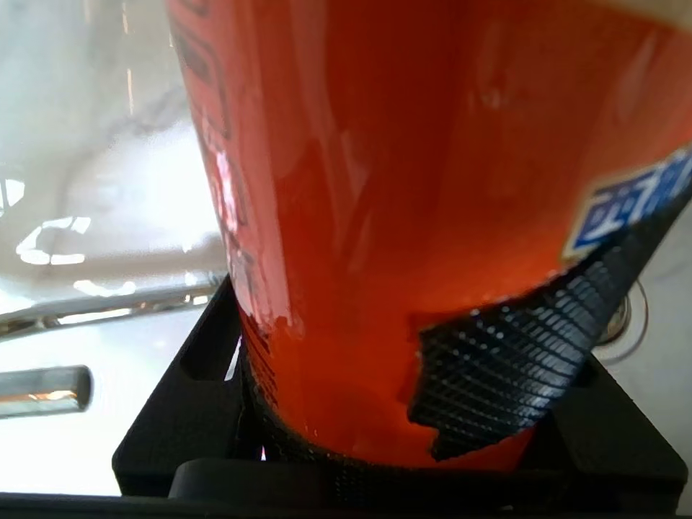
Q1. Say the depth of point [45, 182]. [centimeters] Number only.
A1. 39.2

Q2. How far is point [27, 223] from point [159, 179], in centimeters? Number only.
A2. 11.8

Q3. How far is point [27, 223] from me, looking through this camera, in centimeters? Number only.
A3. 39.3

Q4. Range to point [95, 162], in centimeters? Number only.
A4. 40.9

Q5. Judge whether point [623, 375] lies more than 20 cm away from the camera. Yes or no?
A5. yes

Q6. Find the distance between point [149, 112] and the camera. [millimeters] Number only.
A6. 422

